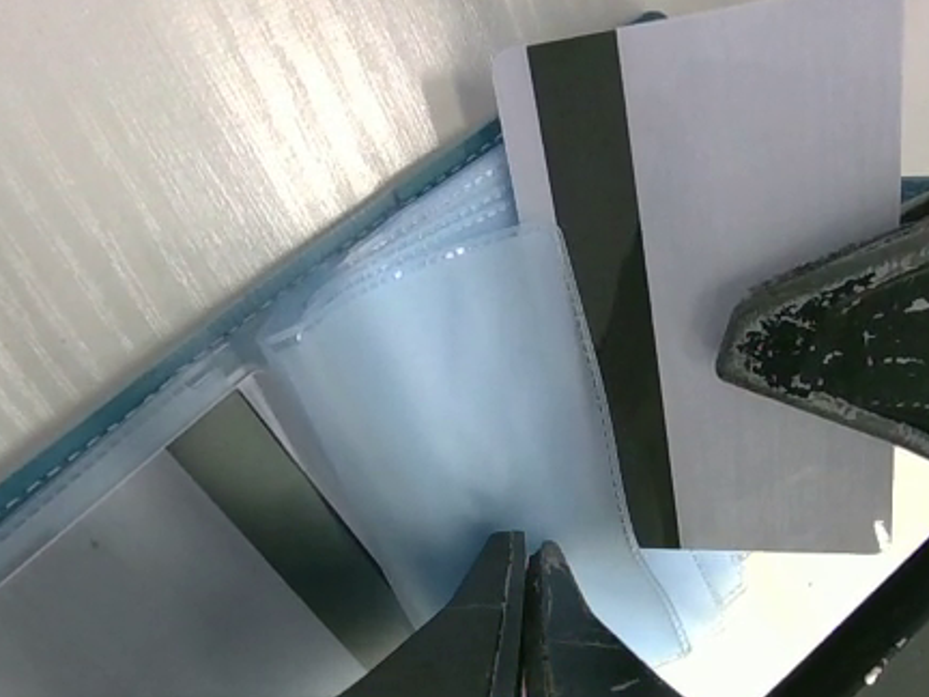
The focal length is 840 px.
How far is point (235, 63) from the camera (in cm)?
11.4
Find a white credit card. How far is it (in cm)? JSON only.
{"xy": [704, 153], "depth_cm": 11.4}
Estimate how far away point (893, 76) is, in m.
0.104
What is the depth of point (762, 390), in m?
0.125
